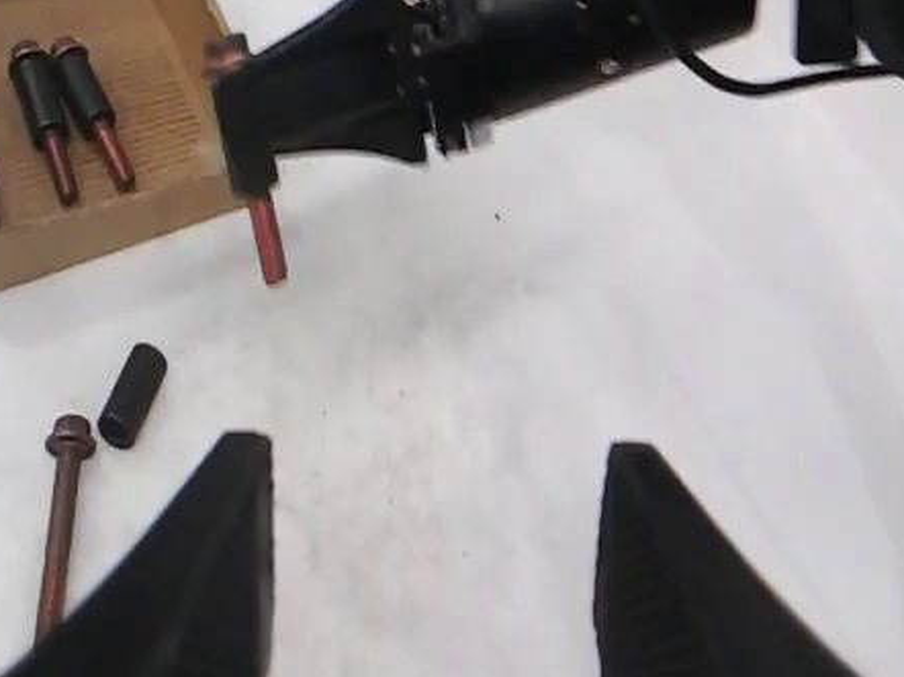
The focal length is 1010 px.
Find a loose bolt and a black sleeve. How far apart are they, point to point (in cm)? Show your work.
Loose bolt: pixel (56, 518), depth ≈ 34.7 cm
Black sleeve: pixel (133, 393), depth ≈ 37.6 cm
Offset across the image ≈ 4.1 cm
Depth offset = 37.6 − 34.7 = 2.9 cm
Distance = √(offset across the image² + depth offset²) = √(4.1² + 2.9²) = 5.0 cm
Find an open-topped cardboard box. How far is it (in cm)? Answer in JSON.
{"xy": [103, 232], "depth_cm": 40.0}
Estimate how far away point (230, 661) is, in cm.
10.1
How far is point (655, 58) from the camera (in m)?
0.302
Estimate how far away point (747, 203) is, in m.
0.599
